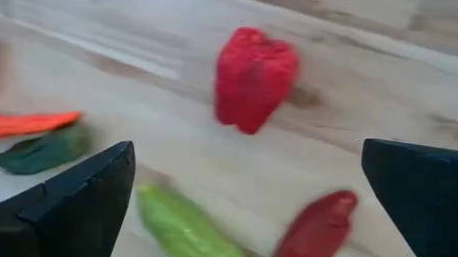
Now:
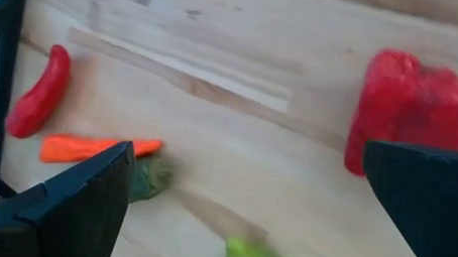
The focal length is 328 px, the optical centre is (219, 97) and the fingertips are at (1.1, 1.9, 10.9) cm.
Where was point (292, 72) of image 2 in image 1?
[179, 47]
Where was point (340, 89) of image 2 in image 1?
[212, 58]
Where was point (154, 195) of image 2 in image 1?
[75, 158]
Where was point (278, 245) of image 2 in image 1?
[180, 186]
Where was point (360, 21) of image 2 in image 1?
[226, 5]
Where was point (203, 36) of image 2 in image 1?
[107, 19]
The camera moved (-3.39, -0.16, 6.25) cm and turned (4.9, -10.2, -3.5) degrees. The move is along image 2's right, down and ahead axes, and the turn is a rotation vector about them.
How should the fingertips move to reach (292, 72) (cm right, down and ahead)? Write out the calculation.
Match in image 1: (179, 47)
Lens distortion: small
With the camera's turn undone = (179, 47) rotated by (-4.9, 10.2, 3.5) degrees = (240, 75)
Disparity in x = 240 - 292 = -52 px
Pixels from centre = 240 - 219 = 21 px
Depth = (focal length * move right - pixels from centre * move ahead) / disparity = (328 * (-3.39) - 21 * 6.25) / (-52) = (-1111.92 - 131.25) / (-52) = -1243.17 / (-52) = 23.9 cm
Right of the camera = (x - centre x) * depth / focal length = (292 - 219) * 23.9 / 328 = 5.3 cm
Down from the camera = (y - centre y) * depth / focal length = (72 - 97) * 23.9 / 328 = -1.8 cm
Offset = (right, down, depth) - fingertips = (5.3, -1.8, 23.9) - (1.1, 1.9, 10.9) = (4.2, -3.7, 13.0) cm
If I closed now, would that point be between the fingertips? no
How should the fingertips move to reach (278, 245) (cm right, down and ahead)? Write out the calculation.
Match in image 1: (180, 186)
Lens distortion: small
With the camera's turn undone = (180, 186) rotated by (-4.9, 10.2, 3.5) degrees = (232, 215)
Disparity in x = 232 - 278 = -46 px
Pixels from centre = 232 - 219 = 13 px
Depth = (focal length * move right - pixels from centre * move ahead) / disparity = (328 * (-3.39) - 13 * 6.25) / (-46) = (-1111.92 - 81.25) / (-46) = -1193.17 / (-46) = 25.9 cm
Right of the camera = (x - centre x) * depth / focal length = (278 - 219) * 25.9 / 328 = 4.7 cm
Down from the camera = (y - centre y) * depth / focal length = (245 - 97) * 25.9 / 328 = 11.7 cm
Offset = (right, down, depth) - fingertips = (4.7, 11.7, 25.9) - (1.1, 1.9, 10.9) = (3.6, 9.8, 15.0) cm
If I closed now, would that point be between the fingertips? no
